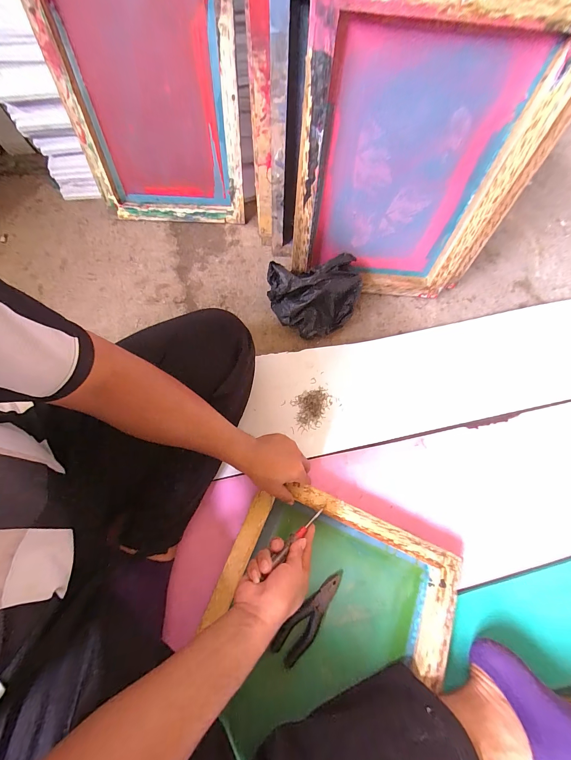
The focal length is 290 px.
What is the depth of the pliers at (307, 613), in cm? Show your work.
Edge pixels: (342, 571), (274, 653)
Real size parallel to the image plane ~ 17.7 cm
Size in pixels = sqrt((342 - 274)**2 + (653 - 571)**2) = 107 px
Distance = focal length * real size / size in pixels = 290 * 17.7 / 107 = 48.0 cm
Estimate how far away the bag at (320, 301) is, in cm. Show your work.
Edge pixels: (267, 294), (360, 294)
Real size parallel to the image plane ~ 21.0 cm
Size in pixels = 360 - 267 = 93 px
Distance = focal length * real size / size in pixels = 290 * 21.0 / 93 = 65.5 cm
